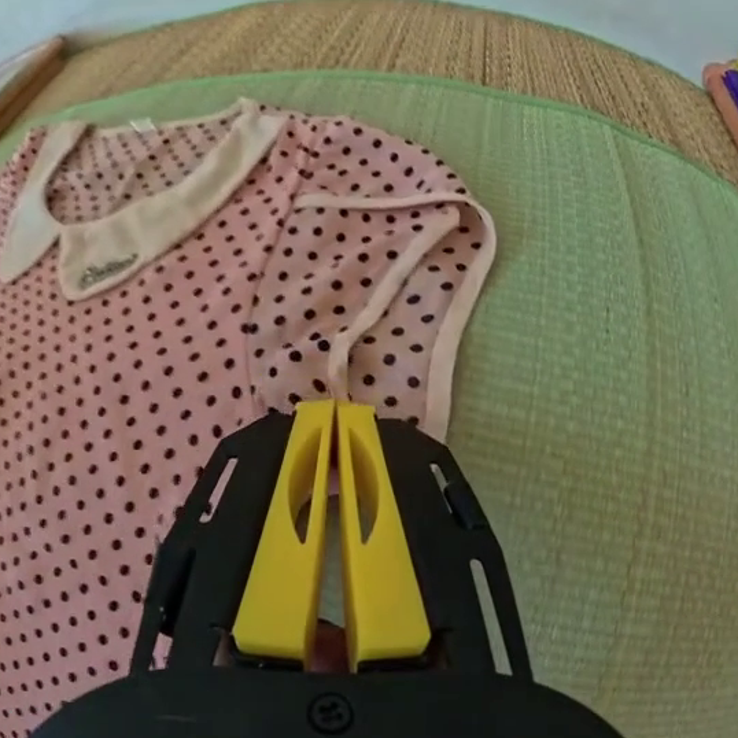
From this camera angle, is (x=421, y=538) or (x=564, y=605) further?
(x=564, y=605)

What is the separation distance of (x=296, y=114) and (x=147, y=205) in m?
0.14

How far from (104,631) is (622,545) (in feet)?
0.94

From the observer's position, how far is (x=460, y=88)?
29.3 centimetres

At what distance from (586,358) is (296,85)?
334 mm

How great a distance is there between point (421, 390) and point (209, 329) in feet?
0.42

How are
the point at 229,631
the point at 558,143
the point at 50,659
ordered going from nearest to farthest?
the point at 229,631
the point at 50,659
the point at 558,143

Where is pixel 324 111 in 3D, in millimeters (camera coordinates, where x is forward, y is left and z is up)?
(285, 32, 218)

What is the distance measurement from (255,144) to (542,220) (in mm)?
217

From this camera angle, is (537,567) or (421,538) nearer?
(421,538)

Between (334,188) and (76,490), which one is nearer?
(76,490)

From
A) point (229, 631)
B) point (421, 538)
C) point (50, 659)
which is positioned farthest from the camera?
point (50, 659)

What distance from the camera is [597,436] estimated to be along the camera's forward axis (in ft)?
0.60

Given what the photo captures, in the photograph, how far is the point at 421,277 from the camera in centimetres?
22.1

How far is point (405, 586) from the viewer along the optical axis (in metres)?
0.06

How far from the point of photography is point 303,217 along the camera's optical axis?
23.7 cm

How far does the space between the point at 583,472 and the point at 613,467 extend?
1.9 cm

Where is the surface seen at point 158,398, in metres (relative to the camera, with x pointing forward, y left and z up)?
(0.198, 0.121, -0.015)

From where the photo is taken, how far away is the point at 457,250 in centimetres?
22.6

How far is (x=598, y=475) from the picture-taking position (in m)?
0.18

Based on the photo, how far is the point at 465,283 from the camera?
0.708 feet

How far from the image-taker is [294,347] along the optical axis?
0.20 m

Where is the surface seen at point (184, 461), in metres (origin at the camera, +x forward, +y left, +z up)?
(0.184, 0.098, -0.048)
